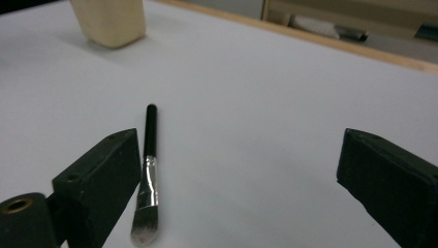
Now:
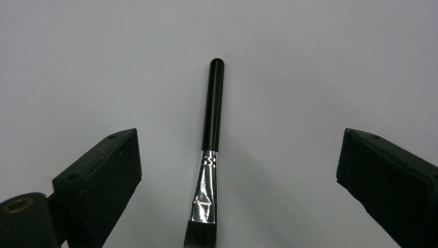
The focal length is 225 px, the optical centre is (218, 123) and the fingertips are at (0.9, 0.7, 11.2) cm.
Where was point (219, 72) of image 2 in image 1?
[154, 112]
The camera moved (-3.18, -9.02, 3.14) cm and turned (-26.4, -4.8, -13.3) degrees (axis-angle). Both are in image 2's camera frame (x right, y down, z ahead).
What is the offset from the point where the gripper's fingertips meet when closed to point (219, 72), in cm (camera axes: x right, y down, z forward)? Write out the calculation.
In image 1: (154, 112)
Lens distortion: small
With the camera's turn undone = (154, 112) rotated by (26.4, 4.8, 13.3) degrees = (184, -16)
Shift in y = -16 - 72 = -88 px
Pixels from centre = -16 - 123 = -139 px
Depth = (focal length * move down - pixels from centre * move ahead) / shift = (225 * (-9.02) - (-139) * 3.14) / (-88) = (-2029.5 - (-436.46)) / (-88) = -1593.04 / (-88) = 18.1 cm
Right of the camera = (x - centre x) * depth / focal length = (219 - 218) * 18.1 / 225 = 0.1 cm
Down from the camera = (y - centre y) * depth / focal length = (72 - 123) * 18.1 / 225 = -4.1 cm
Offset = (right, down, depth) - fingertips = (0.1, -4.1, 18.1) - (0.9, 0.7, 11.2) = (-0.8, -4.8, 6.9) cm
Between the fingers? no
